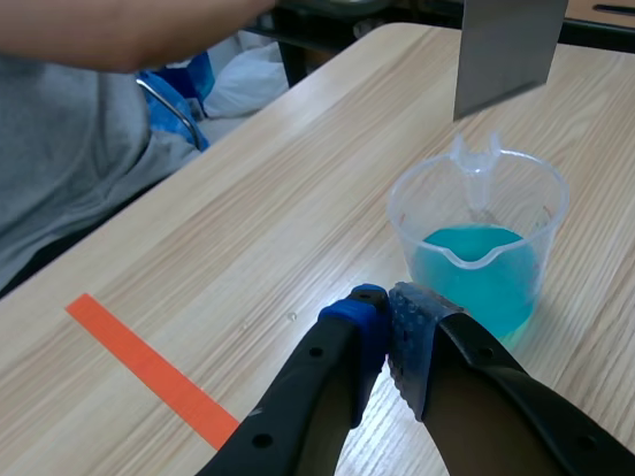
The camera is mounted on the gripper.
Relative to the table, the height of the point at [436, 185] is 7 cm.
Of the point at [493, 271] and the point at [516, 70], the point at [493, 271] is lower.
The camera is 25 cm above the table.
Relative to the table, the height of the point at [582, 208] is 0 cm.
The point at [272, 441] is 19 cm above the table.
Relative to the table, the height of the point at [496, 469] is 17 cm.
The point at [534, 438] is 19 cm above the table.
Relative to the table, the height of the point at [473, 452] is 17 cm.
